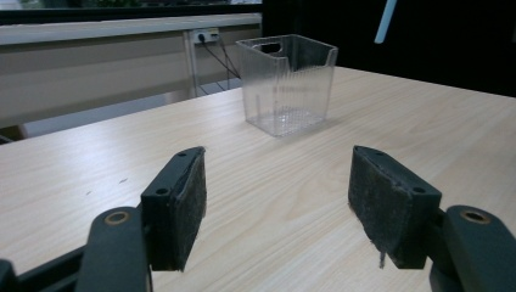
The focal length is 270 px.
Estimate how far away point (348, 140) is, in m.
0.346
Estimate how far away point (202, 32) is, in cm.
155.3
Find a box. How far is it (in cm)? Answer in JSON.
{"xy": [285, 112], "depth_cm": 34.2}
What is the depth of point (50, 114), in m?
1.265
